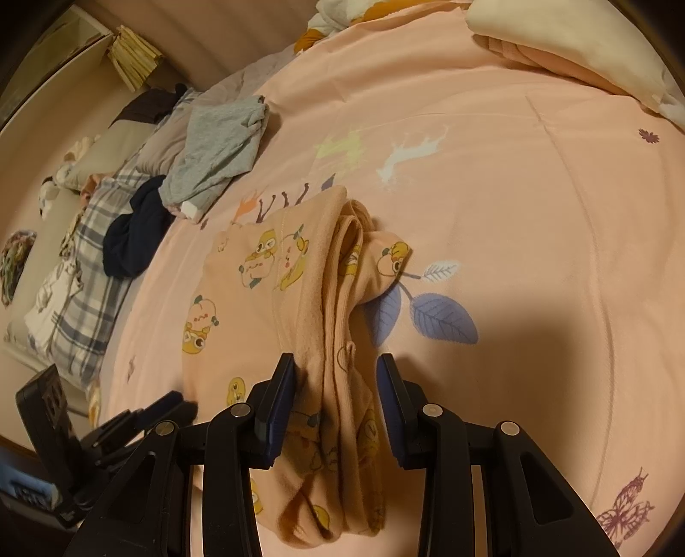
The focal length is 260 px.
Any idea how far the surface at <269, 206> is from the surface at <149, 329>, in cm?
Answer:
28.7 cm
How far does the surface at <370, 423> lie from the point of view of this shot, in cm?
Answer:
11.7 cm
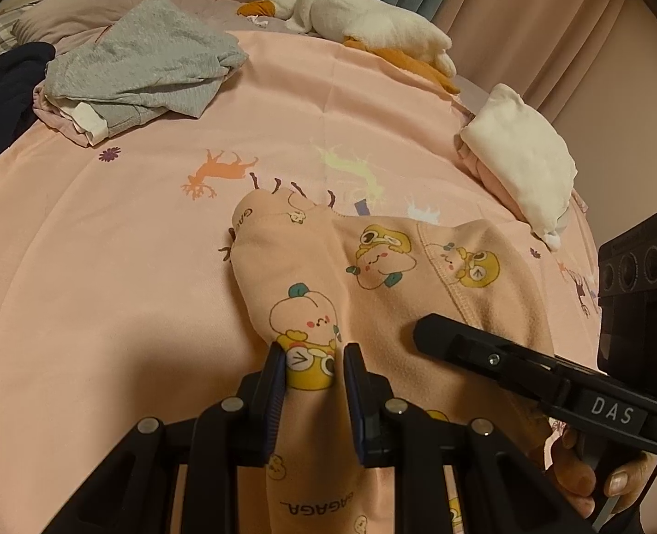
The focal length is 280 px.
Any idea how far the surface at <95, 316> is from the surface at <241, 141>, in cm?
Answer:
22.6 cm
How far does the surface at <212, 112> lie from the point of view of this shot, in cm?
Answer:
29.8 cm
